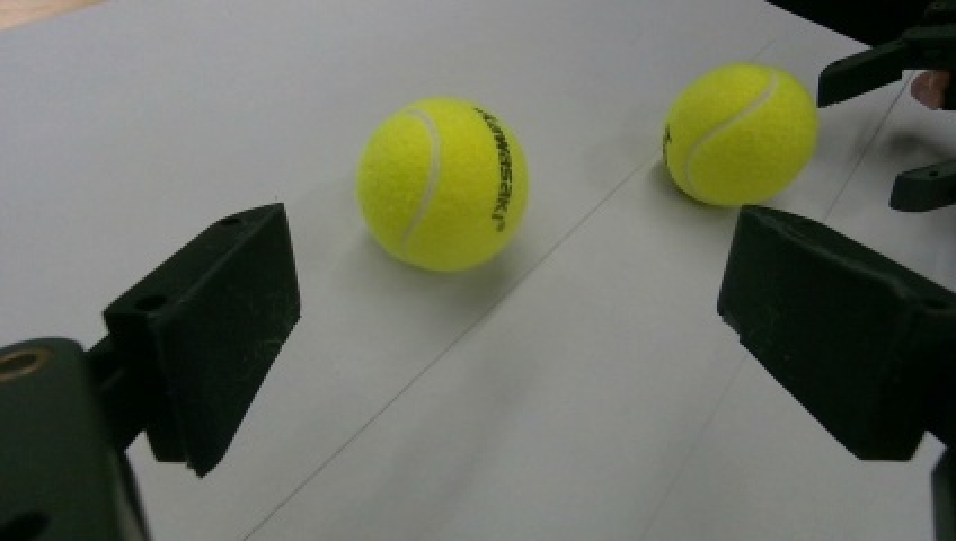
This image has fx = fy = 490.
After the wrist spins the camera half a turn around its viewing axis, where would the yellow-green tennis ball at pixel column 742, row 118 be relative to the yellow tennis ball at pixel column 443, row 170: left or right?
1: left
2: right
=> 1
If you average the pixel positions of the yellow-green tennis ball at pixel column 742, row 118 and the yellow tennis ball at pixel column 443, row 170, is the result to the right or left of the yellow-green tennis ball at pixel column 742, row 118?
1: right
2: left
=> 2
